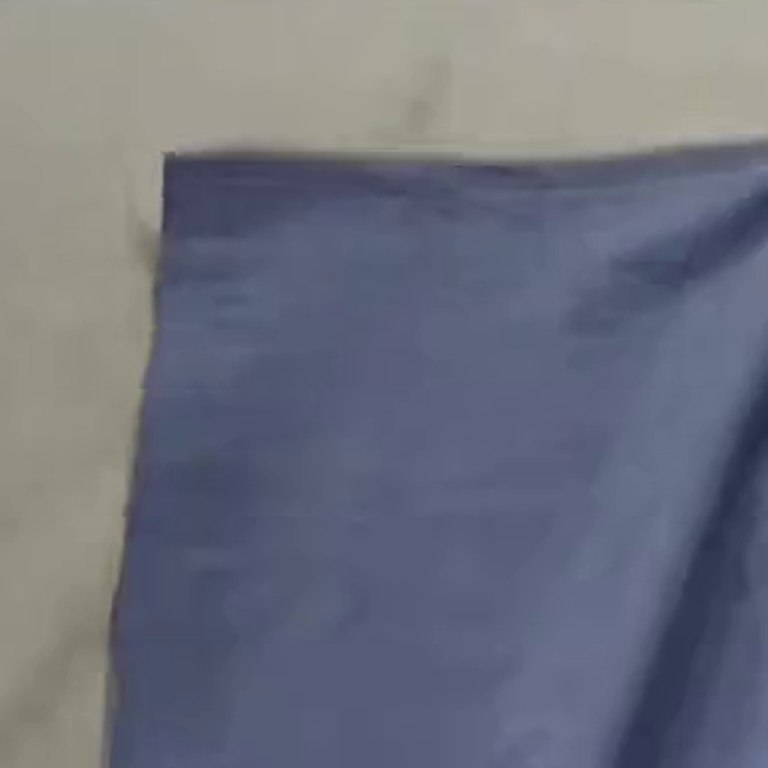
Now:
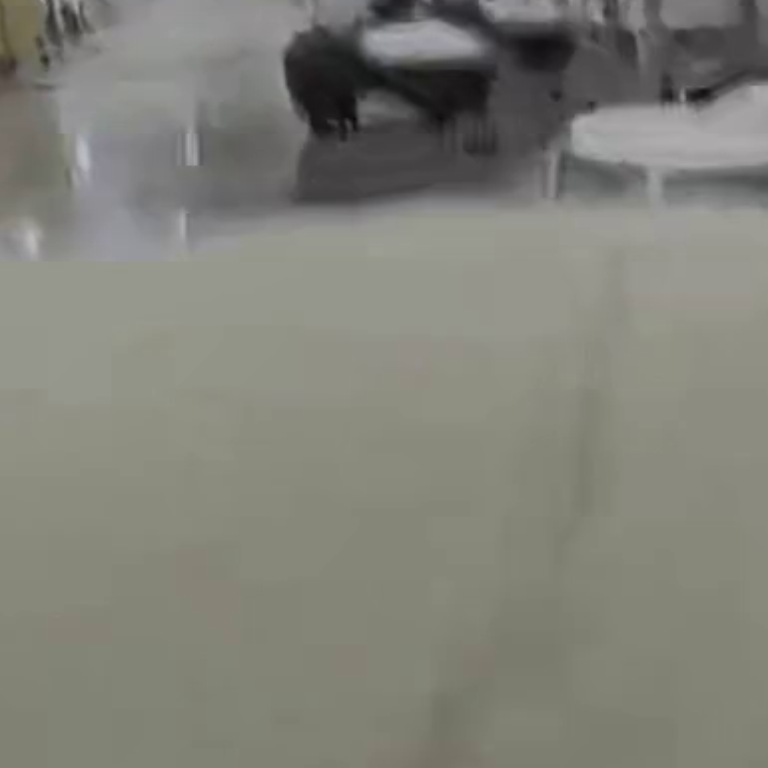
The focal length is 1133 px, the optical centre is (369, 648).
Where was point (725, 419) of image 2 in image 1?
[567, 95]
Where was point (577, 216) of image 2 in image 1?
out of view
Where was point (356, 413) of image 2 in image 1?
[195, 92]
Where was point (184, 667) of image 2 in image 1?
out of view
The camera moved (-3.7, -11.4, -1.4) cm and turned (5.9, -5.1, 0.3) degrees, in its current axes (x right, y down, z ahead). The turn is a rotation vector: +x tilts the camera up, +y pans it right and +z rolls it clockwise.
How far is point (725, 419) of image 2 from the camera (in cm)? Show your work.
Match in image 1: (567, 95)
Lens distortion: too large to triangulate
Depth: about 58.4 cm
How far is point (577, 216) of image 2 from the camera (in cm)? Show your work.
Match in image 1: out of view, so can't triangulate
Depth: about 96.1 cm
